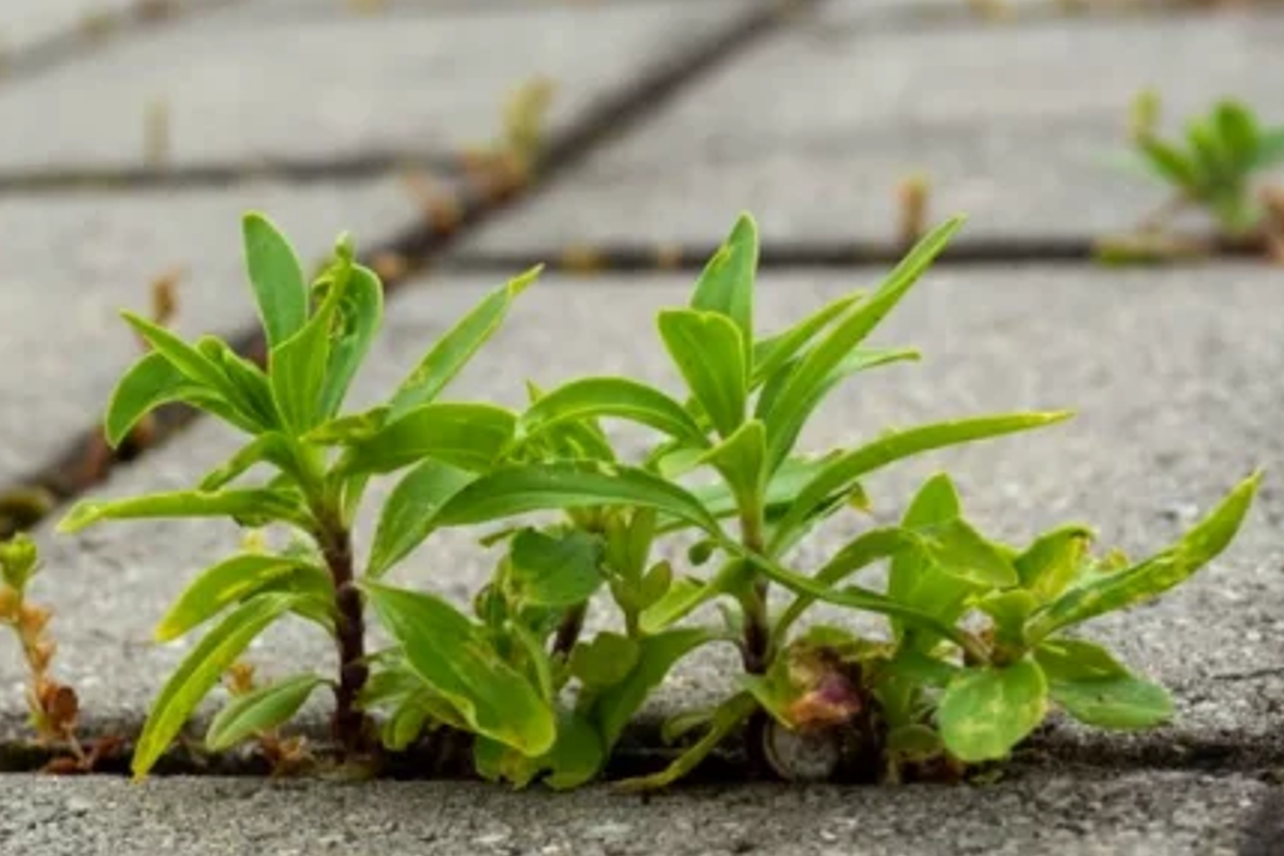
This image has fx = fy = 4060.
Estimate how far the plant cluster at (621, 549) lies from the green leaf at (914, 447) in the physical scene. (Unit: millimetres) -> The distance is about 44mm.
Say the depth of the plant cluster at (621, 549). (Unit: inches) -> I'd estimate 20.7in.
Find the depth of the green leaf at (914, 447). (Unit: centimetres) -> The depth is 50.0cm.
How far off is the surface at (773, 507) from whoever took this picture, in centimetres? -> Roughly 52.3cm from the viewpoint.
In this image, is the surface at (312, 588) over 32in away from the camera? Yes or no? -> No.
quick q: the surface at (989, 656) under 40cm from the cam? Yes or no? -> No.
